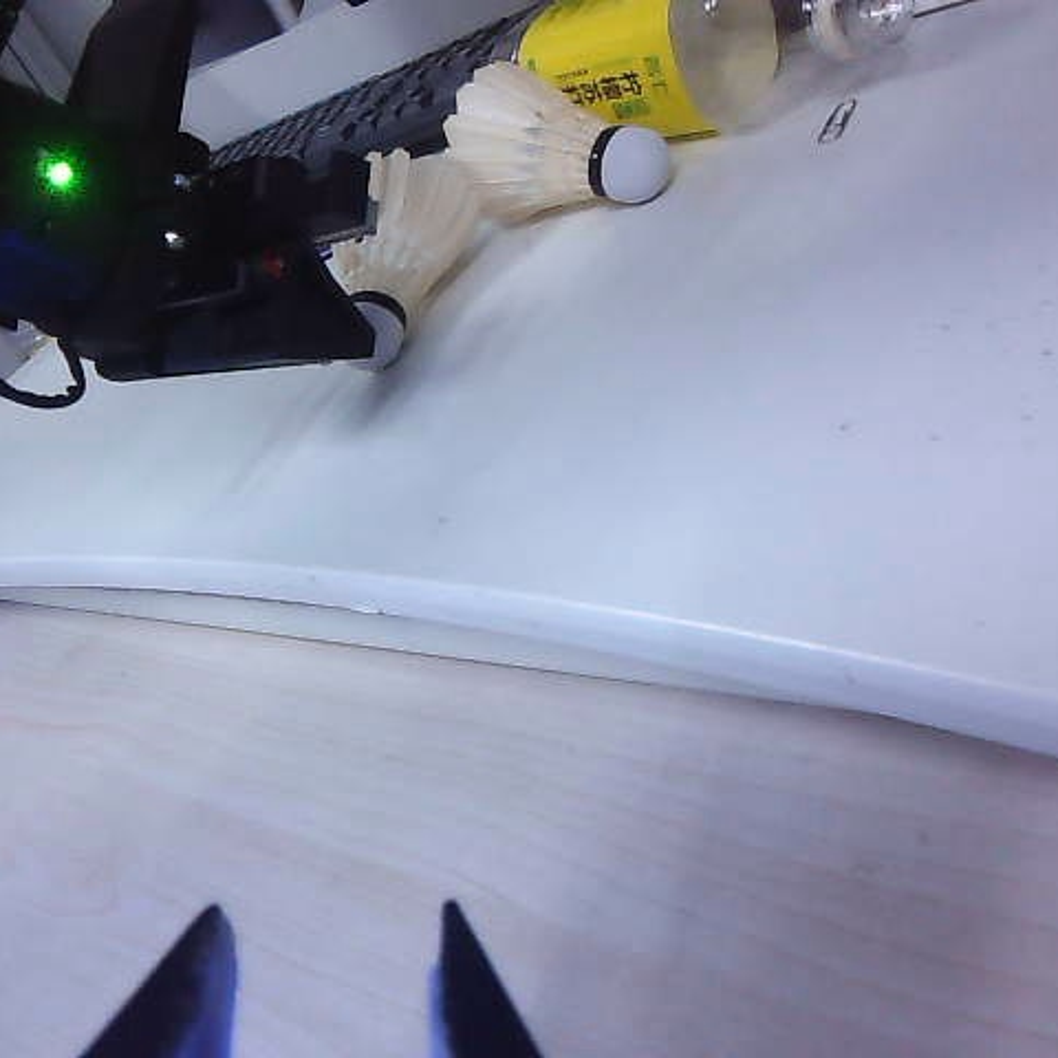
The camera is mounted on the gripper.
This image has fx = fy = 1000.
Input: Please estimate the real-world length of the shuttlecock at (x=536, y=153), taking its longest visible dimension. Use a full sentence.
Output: Along its longest axis, the shuttlecock at (x=536, y=153) measures 8.0 centimeters.
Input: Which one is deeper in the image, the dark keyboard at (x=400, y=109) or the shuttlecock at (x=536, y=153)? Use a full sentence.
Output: Of the shuttlecock at (x=536, y=153) and the dark keyboard at (x=400, y=109), the more remote from the camera is the dark keyboard.
